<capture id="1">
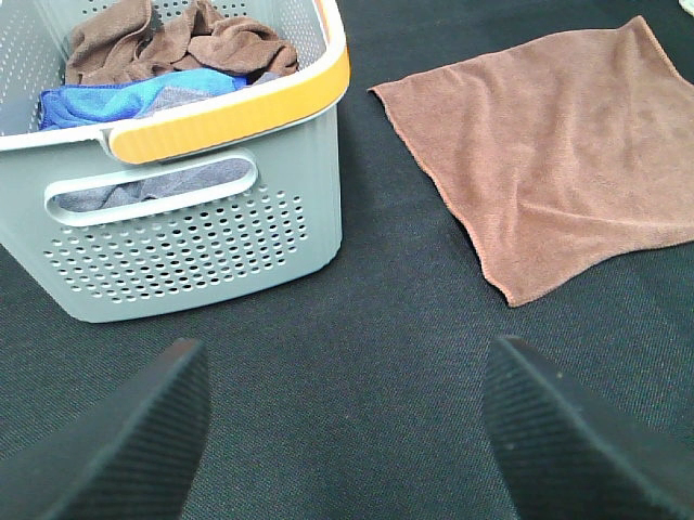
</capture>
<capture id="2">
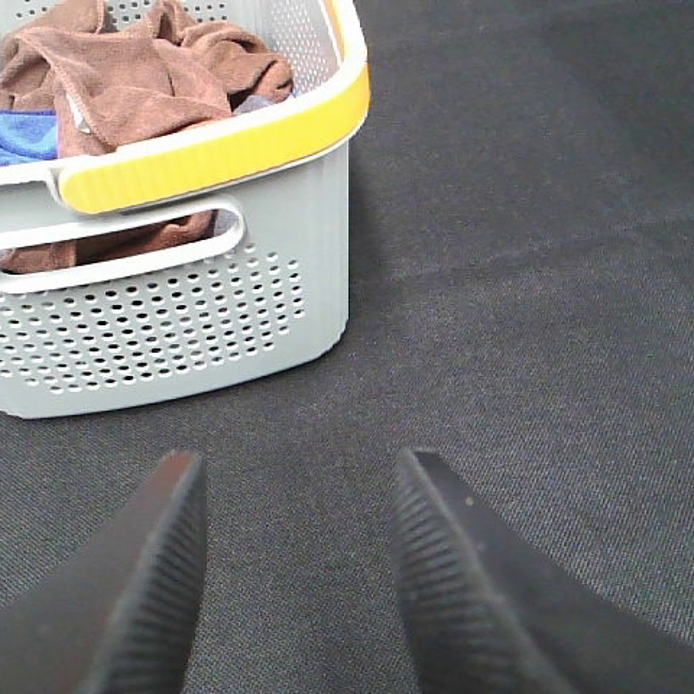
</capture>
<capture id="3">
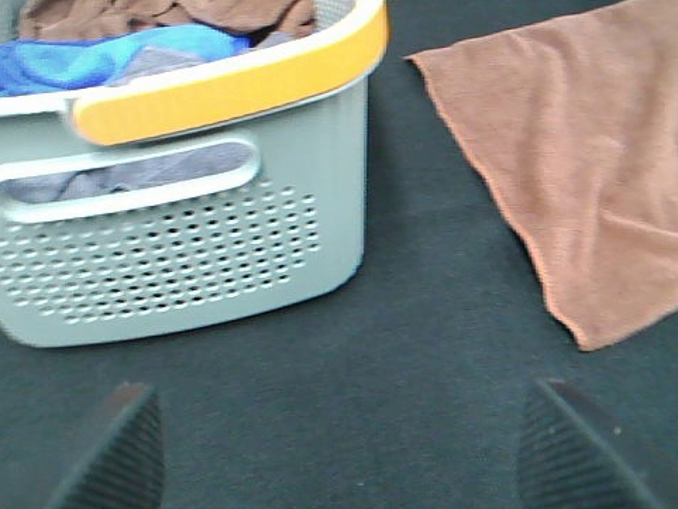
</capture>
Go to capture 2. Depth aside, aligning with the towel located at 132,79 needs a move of 4.3 inches to the left and 1.9 inches up.
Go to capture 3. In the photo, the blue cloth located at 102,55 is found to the left of the gripper.
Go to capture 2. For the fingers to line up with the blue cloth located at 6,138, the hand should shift 7.5 inches to the left.
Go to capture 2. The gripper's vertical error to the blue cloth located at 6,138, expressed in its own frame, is 0.4 inches up.
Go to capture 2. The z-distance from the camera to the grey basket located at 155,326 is 14.6 inches.
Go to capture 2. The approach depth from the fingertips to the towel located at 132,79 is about 17.0 inches.
